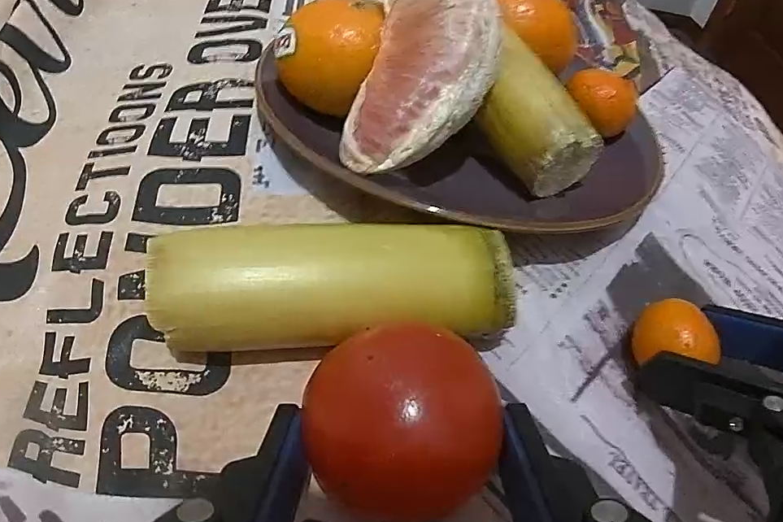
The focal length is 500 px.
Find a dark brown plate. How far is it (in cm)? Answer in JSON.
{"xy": [460, 181], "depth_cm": 19.5}
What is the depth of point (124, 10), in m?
0.239
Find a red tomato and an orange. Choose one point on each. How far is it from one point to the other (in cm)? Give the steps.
Red tomato: pixel (402, 419), depth ≈ 9.8 cm
Orange: pixel (329, 45), depth ≈ 17.4 cm
Difference in the image plane ≈ 12.2 cm
Depth difference = 17.4 − 9.8 = 7.6 cm
Total distance = √(difference in the image plane² + depth difference²) = √(12.2² + 7.6²) = 14.4 cm
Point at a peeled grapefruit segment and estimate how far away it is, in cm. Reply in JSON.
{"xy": [433, 71], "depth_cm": 16.2}
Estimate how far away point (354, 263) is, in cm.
13.7
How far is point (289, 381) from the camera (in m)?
0.145
